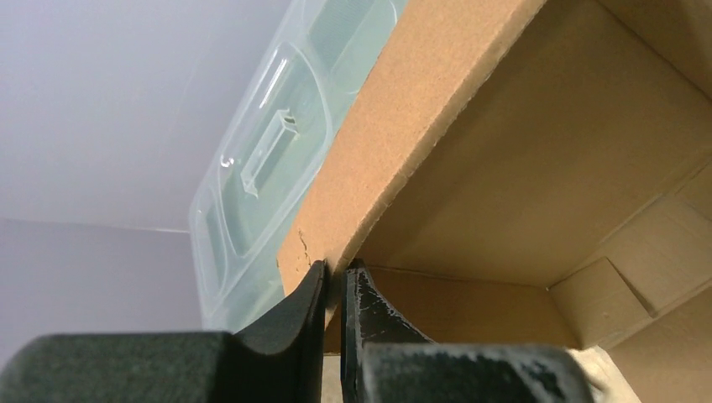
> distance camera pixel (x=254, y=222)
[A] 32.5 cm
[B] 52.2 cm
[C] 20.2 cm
[A]
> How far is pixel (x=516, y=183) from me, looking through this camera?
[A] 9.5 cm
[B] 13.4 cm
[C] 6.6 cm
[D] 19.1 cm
[D]
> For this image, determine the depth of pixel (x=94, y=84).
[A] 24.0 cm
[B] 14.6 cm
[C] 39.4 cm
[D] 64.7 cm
[C]
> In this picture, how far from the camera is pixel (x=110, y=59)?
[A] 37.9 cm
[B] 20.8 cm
[A]
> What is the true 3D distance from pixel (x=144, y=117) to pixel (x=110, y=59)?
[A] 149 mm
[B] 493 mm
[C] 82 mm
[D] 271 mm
[C]
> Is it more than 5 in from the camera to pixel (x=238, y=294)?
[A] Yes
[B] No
[A]
